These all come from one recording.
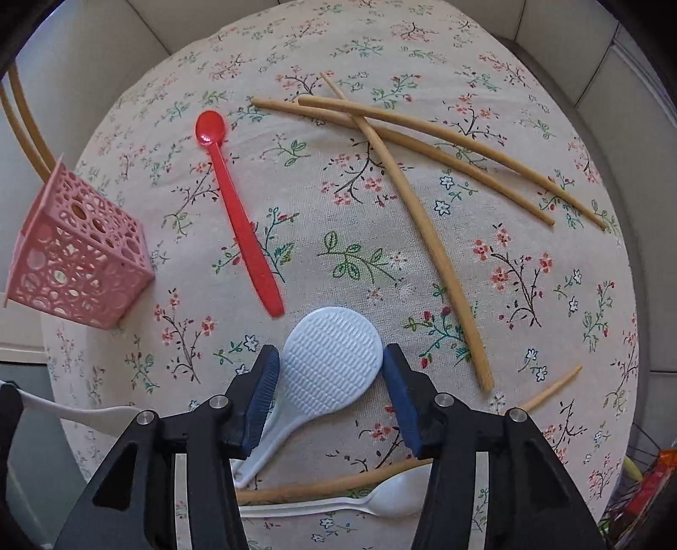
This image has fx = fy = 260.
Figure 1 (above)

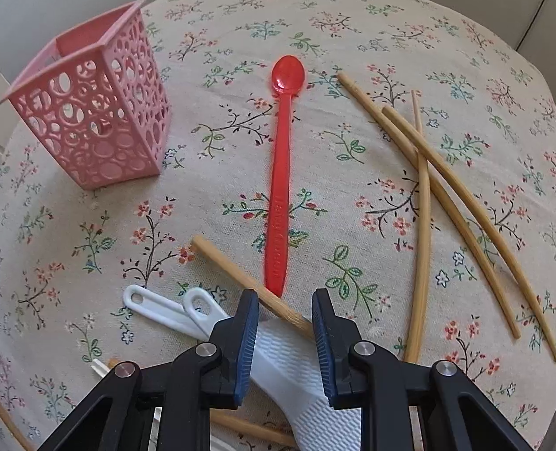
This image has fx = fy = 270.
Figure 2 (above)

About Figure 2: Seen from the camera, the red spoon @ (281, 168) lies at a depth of 16.5 centimetres.
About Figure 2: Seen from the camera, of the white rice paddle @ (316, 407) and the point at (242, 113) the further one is the point at (242, 113).
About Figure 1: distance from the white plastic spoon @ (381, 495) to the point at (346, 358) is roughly 8.2 centimetres
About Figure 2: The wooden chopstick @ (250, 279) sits 13.9 centimetres from the camera.
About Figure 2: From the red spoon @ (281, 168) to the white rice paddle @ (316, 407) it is 13.6 centimetres.
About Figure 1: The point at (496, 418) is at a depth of 6.7 centimetres.
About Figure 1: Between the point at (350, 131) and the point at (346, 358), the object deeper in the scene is the point at (350, 131).
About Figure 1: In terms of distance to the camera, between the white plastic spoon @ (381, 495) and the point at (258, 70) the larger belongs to the point at (258, 70).
